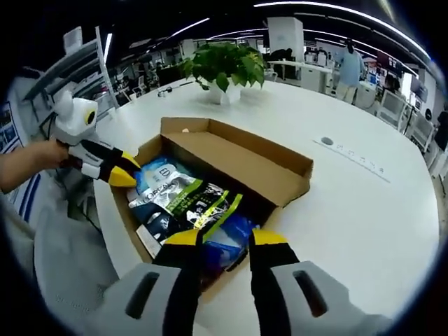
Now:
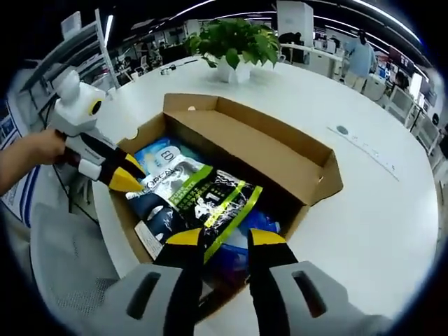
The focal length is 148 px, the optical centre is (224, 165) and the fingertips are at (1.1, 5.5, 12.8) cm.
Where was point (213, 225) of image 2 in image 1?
[201, 226]
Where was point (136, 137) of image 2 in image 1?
[137, 156]
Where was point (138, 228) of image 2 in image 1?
[139, 231]
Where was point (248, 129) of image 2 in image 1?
[236, 147]
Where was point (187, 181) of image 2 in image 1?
[181, 193]
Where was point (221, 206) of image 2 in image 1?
[208, 211]
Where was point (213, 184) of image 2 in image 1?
[202, 194]
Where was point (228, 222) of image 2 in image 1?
[213, 223]
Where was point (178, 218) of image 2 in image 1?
[173, 221]
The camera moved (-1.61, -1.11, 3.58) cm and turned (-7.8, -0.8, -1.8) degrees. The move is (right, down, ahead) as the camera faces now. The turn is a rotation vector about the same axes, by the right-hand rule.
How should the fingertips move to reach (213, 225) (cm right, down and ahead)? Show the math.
Match in image 1: (201, 226)
Lens distortion: small
Corrected for the turn = (201, 226) rotated by (7.8, 0.8, 1.8) degrees = (203, 203)
Shift in y = 203 - 225 = -22 px
Pixels from centre = 203 - 165 = 38 px
Depth = (focal length · move down - pixels from centre · move ahead) / shift = (148 · (-1.11) - 38 · 3.58) / (-22) = (-164.28 - 136.04) / (-22) = -300.32 / (-22) = 13.7 cm
Right of the camera ≈ -1.1 cm
Down from the camera ≈ 5.9 cm
From the fingertips = (right, down, depth) - fingertips = (-1.1, 5.9, 13.7) - (1.1, 5.5, 12.8) = (-2.2, 0.4, 0.9) cm
If I closed now, would that point be between the fingertips? maybe
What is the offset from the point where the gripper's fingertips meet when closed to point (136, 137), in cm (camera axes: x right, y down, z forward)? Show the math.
Match in image 1: (137, 156)
Lens distortion: too large to triangulate
Depth ≈ 24.4 cm
Right of the camera ≈ -16.9 cm
Down from the camera ≈ -5.3 cm
From the fingertips = (right, down, depth) - fingertips = (-16.9, -5.3, 24.4) - (1.1, 5.5, 12.8) = (-18.0, -10.8, 11.6) cm
If I closed now, would that point be between the fingertips? no
